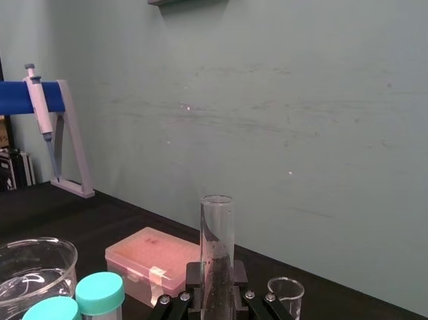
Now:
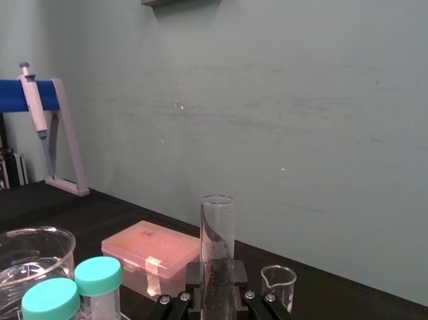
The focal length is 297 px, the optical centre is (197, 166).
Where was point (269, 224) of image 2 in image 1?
[275, 228]
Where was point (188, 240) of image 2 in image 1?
[192, 249]
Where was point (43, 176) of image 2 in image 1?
[49, 177]
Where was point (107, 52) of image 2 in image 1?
[113, 51]
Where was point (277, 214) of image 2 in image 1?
[284, 218]
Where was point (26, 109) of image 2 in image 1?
[31, 111]
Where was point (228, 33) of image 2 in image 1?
[236, 33]
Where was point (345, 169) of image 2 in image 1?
[355, 174]
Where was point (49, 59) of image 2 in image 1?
[55, 58]
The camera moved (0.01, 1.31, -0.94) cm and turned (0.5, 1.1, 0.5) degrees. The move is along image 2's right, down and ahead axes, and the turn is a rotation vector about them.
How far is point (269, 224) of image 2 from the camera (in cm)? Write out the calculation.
In image 1: (275, 228)
Lens distortion: small
Without the rotation = (275, 228) rotated by (-0.5, -1.1, -0.5) degrees = (270, 230)
Disparity in y = 230 − 224 = 6 px, too small to triangulate
Depth by eye ≈ 79.3 cm
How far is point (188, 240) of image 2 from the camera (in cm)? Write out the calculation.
In image 1: (192, 249)
Lens distortion: small
Without the rotation = (192, 249) rotated by (-0.5, -1.1, -0.5) degrees = (187, 252)
Disparity in y = 252 − 240 = 12 px
Pixels from centre = 252 − 166 = 86 px
Depth = (focal length × move down − pixels from centre × move ahead) / disparity = (297 × 1.31 − 86 × (-0.94)) / 12 = (389.07 − (-80.84)) / 12 = 469.91 / 12 = 39.2 cm
